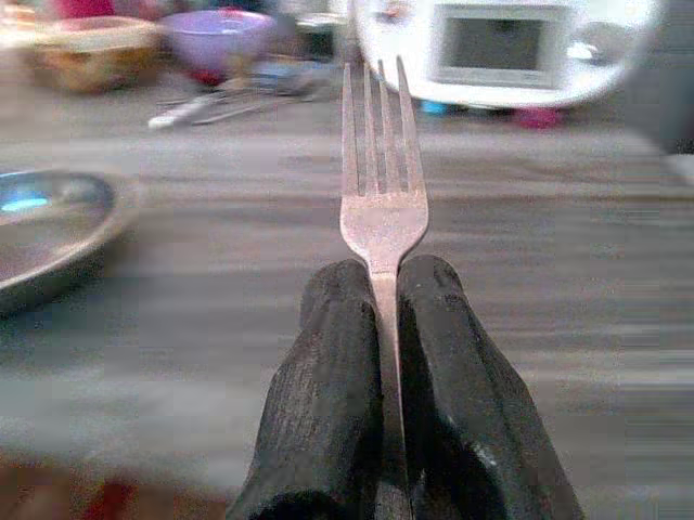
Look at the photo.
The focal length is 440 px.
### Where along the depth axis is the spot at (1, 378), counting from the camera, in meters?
0.175

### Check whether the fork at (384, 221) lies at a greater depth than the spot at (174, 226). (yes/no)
No

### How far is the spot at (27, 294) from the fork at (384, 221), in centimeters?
18.0

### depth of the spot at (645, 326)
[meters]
0.189

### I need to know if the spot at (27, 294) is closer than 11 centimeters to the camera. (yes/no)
No

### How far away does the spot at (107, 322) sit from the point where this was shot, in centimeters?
19.9

